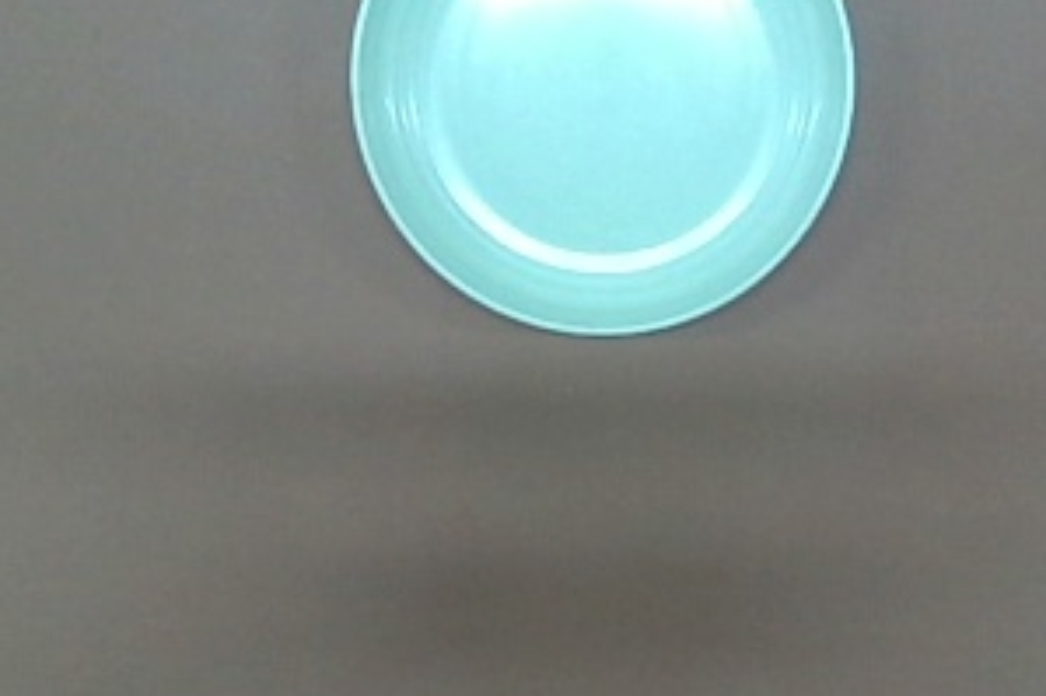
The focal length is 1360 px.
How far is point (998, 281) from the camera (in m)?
0.571
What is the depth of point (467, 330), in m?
0.572
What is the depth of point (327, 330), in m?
0.571
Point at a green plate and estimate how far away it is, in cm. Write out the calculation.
Position in the image: (599, 78)
Edges: (355, 80), (851, 80)
Size in the image = 851 − 355 = 496 px
Real size ≈ 19.4 cm
Distance = focal length × real size / size in the image = 1360 × 19.4 / 496 = 53.2 cm
